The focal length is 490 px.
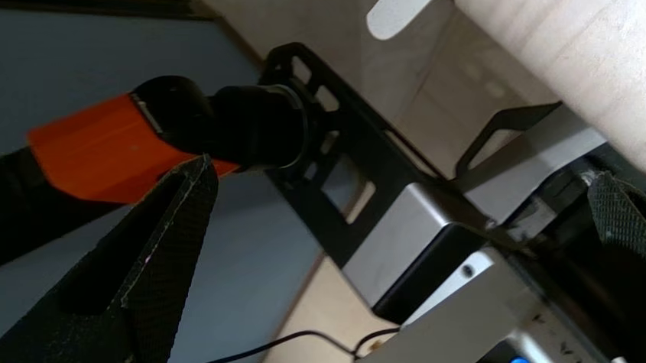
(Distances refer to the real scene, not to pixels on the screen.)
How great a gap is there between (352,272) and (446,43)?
74.6 cm

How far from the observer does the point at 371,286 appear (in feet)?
1.568

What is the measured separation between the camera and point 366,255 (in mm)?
479

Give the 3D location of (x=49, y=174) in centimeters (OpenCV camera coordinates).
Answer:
(-20.0, -0.5, 37.7)

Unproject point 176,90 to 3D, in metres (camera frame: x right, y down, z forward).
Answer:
(-0.123, -0.077, 0.429)

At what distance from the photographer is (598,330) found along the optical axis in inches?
15.06

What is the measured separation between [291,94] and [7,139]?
71.9 cm

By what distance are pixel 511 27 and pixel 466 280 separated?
0.241 m

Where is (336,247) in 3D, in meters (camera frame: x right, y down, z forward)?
(0.014, 0.069, 0.516)

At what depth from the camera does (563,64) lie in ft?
0.659

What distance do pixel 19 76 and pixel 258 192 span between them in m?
0.559

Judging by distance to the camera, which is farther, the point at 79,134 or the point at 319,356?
the point at 319,356

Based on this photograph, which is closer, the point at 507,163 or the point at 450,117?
the point at 507,163

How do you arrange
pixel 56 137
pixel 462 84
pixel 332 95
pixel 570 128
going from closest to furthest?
pixel 56 137, pixel 332 95, pixel 570 128, pixel 462 84

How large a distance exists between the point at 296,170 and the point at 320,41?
3.060 feet

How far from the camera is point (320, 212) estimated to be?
0.534 metres

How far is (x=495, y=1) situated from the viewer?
8.53 inches

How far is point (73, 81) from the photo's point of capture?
3.750 ft

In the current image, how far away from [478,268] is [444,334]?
0.105 m

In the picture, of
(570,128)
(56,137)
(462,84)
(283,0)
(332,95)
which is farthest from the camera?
(283,0)

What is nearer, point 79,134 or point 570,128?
point 79,134

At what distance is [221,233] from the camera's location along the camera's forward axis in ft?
3.423

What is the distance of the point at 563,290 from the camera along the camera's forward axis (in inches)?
15.93
